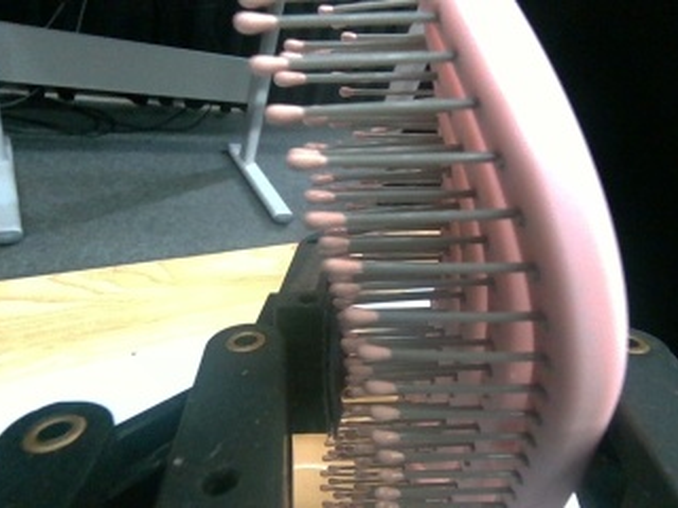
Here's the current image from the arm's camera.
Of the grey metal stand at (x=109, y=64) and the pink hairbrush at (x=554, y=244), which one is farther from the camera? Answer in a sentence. For the pink hairbrush at (x=554, y=244) versus the grey metal stand at (x=109, y=64), the deeper object is the grey metal stand.
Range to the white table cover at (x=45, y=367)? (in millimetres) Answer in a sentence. Relative to the camera, the white table cover at (x=45, y=367) sits at a depth of 244 mm.
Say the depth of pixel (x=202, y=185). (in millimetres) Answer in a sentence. The estimated depth of pixel (x=202, y=185) from the camera is 1611 mm.
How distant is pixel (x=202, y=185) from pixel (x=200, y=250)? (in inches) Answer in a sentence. The direct distance between pixel (x=200, y=250) and pixel (x=202, y=185) works out to 14.1 in.
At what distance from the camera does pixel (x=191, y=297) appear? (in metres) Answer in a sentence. The depth of pixel (x=191, y=297) is 0.328 m.
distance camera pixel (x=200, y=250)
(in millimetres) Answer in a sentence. The estimated depth of pixel (x=200, y=250) from the camera is 1344 mm.
